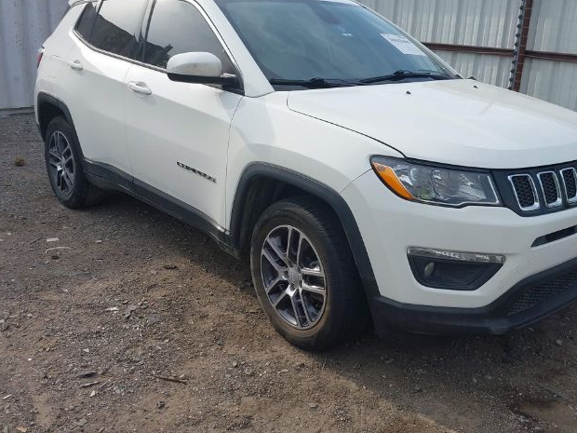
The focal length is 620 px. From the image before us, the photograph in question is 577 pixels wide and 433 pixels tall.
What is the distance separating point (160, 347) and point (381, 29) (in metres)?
2.51

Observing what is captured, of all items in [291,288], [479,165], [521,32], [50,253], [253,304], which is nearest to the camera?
[479,165]

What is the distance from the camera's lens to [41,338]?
340 cm

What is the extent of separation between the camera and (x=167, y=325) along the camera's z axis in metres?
3.55

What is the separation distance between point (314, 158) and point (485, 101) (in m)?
1.14

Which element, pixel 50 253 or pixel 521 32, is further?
pixel 521 32

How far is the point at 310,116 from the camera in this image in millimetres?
2986

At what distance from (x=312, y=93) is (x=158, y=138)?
45.9 inches

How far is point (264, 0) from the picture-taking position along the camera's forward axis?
3.88 metres

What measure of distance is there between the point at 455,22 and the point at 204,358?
6.92 m

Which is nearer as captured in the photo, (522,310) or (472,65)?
(522,310)

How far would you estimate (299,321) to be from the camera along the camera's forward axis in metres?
3.21

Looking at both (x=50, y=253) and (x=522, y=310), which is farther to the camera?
(x=50, y=253)

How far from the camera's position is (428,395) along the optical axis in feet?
9.76

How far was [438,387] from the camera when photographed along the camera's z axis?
9.97 feet

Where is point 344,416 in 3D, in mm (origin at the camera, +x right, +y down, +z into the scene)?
(256, 903, 2817)

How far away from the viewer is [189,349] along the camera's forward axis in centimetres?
333

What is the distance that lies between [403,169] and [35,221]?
3574 millimetres

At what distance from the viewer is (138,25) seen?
14.1ft

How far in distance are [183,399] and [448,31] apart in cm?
727

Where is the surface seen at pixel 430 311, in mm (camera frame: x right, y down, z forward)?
(621, 415, 2688)

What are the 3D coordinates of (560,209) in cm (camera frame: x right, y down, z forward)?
(123, -3, 273)

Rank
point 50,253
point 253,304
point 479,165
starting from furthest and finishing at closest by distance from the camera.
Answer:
point 50,253 > point 253,304 > point 479,165
